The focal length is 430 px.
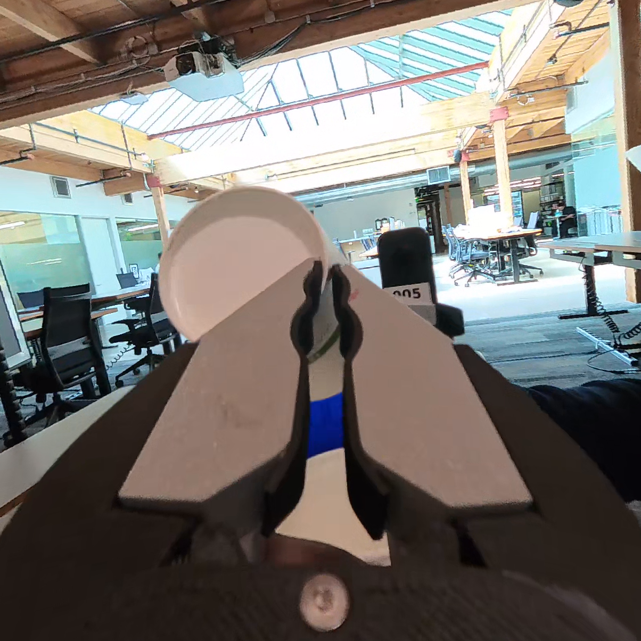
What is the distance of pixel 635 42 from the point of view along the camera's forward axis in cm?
349.7

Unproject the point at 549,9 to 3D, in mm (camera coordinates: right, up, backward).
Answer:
(2303, 3126, -4116)

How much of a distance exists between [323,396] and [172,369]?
8.4cm

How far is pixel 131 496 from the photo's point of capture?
0.07 m

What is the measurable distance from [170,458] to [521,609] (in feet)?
0.17

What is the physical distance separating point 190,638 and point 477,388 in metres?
0.06

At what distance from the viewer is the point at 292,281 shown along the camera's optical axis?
4.60 inches

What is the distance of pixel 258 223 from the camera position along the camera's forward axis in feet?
0.50

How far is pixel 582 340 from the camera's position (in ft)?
10.48

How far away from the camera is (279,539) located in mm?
295

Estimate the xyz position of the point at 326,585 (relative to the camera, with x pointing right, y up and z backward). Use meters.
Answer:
(0.001, -0.032, -0.054)

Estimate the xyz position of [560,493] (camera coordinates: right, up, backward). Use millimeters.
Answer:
(37, -26, -66)

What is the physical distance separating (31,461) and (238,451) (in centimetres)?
69.7

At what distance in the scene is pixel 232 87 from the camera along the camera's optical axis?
3.99m

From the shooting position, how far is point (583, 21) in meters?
4.54

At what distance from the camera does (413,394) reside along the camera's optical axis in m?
0.08
